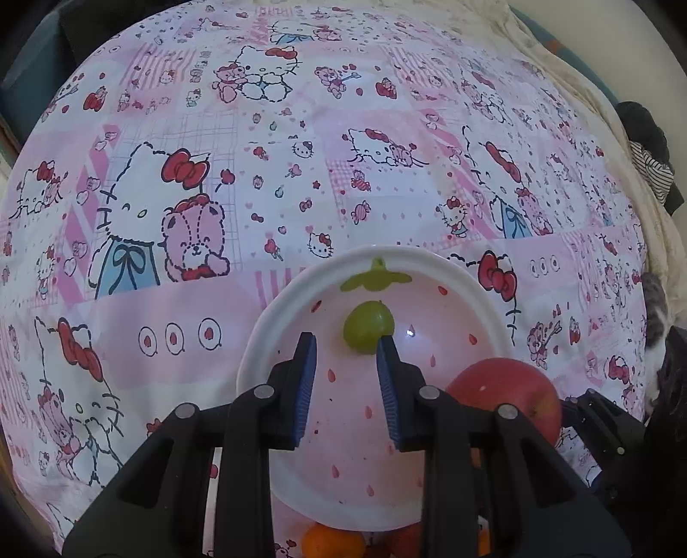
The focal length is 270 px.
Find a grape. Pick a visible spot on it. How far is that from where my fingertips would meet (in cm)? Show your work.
Where the fingertips would meet: at (344, 344), depth ≈ 13.1 cm
Grape: at (370, 320), depth ≈ 15.8 cm
Ahead = object depth - fingertip depth = 15.8 - 13.1 = 2.7 cm
Right of the fingertips ≈ 1.6 cm
Down from the fingertips ≈ -0.7 cm
Total distance = sqrt(ahead^2 + right^2 + down^2) = sqrt(2.7^2 + 1.6^2 + (-0.7)^2) = 3.2 cm
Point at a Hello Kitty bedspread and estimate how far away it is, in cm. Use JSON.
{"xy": [223, 148], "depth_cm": 17.5}
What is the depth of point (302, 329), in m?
0.156
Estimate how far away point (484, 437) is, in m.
0.059
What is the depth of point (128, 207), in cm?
14.0
